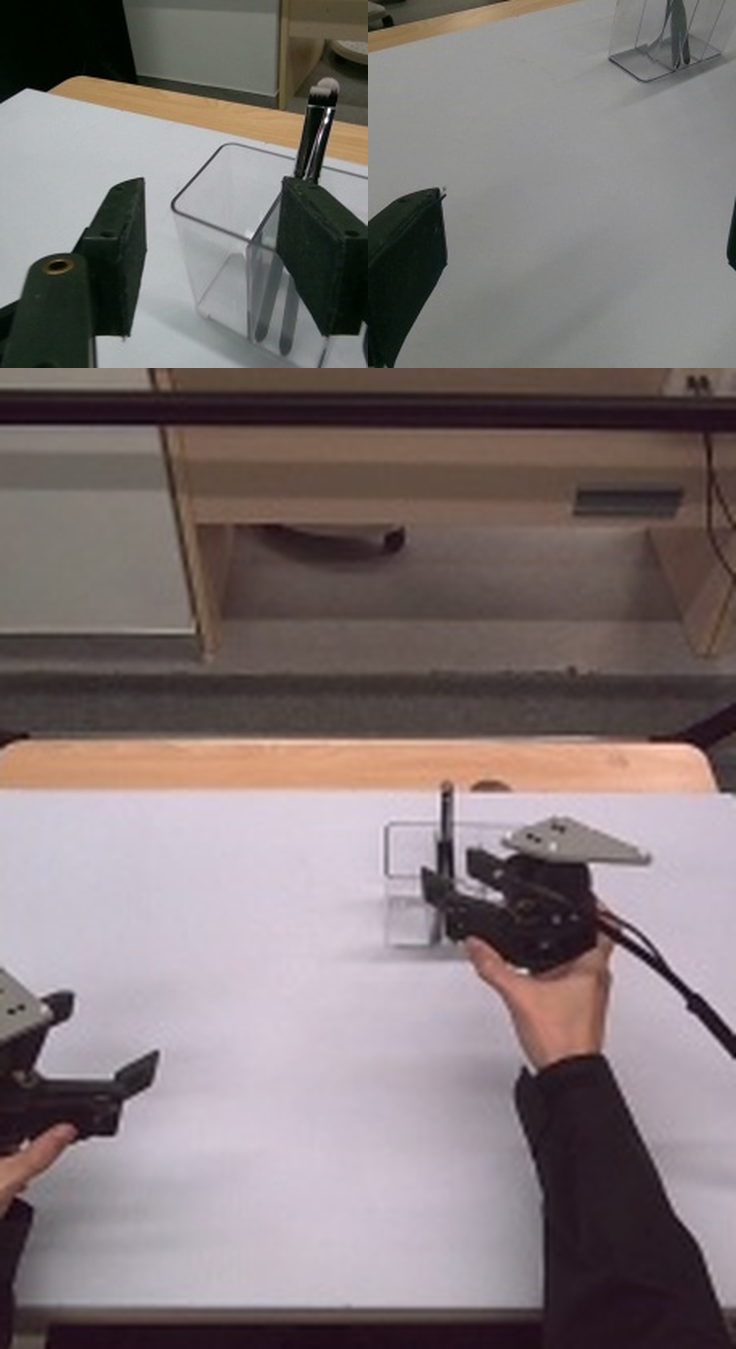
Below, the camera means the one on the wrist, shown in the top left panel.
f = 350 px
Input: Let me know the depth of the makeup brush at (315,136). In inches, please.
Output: 6.5 inches
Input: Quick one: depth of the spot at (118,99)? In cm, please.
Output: 53.0 centimetres
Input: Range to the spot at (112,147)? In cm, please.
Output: 39.9 centimetres
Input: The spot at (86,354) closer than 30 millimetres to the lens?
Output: No
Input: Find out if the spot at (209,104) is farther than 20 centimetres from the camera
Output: Yes
